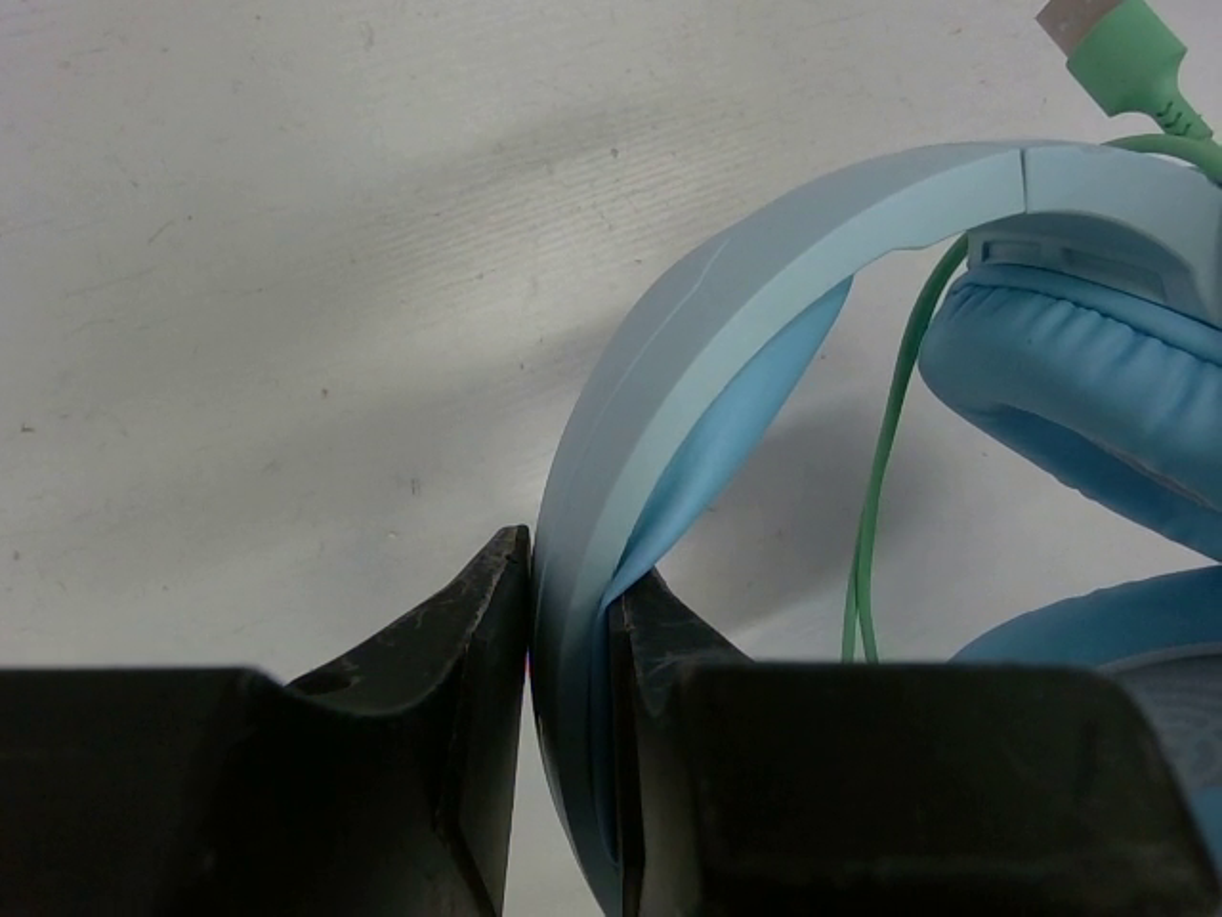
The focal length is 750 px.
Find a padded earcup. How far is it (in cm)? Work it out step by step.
Pixel: (1089, 377)
Edges: (1058, 477), (1146, 300)
Size in pixels = sqrt((1146 - 1058)**2 + (477 - 300)**2) = 198 px
True size ~ 3.9 cm
Depth = focal length * true size / size in pixels = 750 * 3.9 / 198 = 14.8 cm
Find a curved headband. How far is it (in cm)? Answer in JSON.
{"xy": [701, 325], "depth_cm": 11.5}
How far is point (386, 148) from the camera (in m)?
0.248
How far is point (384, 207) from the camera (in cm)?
25.1
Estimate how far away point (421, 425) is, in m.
0.266
